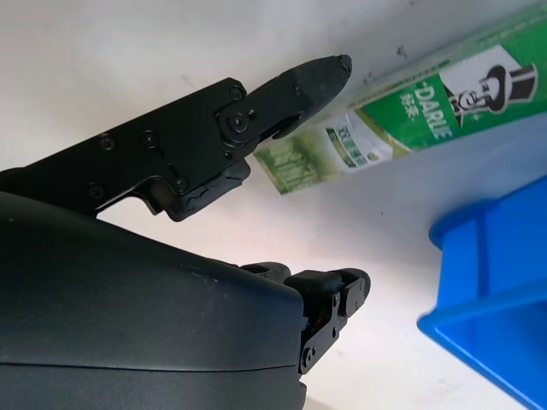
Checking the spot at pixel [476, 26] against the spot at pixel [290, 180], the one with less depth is the spot at pixel [476, 26].
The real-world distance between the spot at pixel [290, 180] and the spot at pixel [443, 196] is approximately 0.091 meters.
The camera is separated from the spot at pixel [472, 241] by 0.178 meters.
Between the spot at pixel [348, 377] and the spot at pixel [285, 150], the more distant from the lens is the spot at pixel [348, 377].
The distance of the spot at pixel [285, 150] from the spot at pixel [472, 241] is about 0.112 meters.
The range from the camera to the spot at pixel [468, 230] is 0.185 meters.
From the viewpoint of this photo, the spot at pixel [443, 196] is 0.196 meters away.
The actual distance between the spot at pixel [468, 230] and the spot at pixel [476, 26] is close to 0.102 meters.
